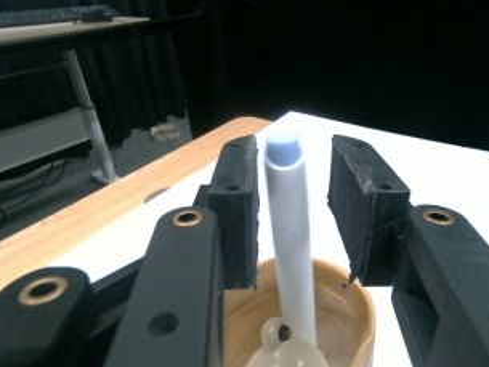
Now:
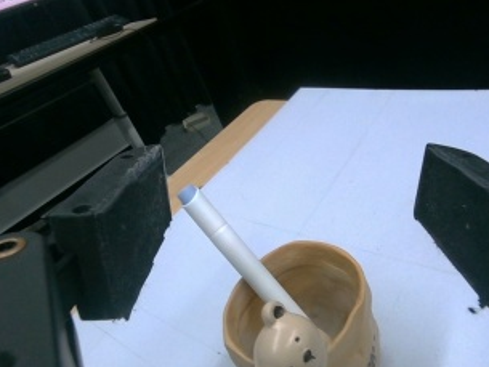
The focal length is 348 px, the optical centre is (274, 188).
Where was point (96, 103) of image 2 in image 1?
[63, 88]
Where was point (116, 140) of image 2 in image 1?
[75, 131]
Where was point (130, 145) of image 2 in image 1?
[90, 139]
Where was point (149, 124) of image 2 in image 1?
[115, 123]
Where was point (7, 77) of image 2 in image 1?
out of view
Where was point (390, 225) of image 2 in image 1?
hidden
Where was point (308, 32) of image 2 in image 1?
[298, 67]
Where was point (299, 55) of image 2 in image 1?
[285, 86]
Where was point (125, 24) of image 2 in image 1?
[115, 17]
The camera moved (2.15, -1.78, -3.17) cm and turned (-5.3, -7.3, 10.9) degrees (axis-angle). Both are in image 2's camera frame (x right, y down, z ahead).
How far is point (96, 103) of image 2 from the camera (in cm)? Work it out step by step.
In image 1: (63, 88)
Lens distortion: small
Corrected for the turn = (63, 88) rotated by (5.3, 7.3, -10.9) degrees = (98, 97)
Disparity in y = 97 - 103 = -6 px, too small to triangulate
Estimated depth: about 157.3 cm
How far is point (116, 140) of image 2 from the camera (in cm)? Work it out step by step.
In image 1: (75, 131)
Lens distortion: small
Corrected for the turn = (75, 131) rotated by (5.3, 7.3, -10.9) degrees = (118, 135)
Disparity in y = 135 - 140 = -5 px, too small to triangulate
Estimated depth: about 161.8 cm
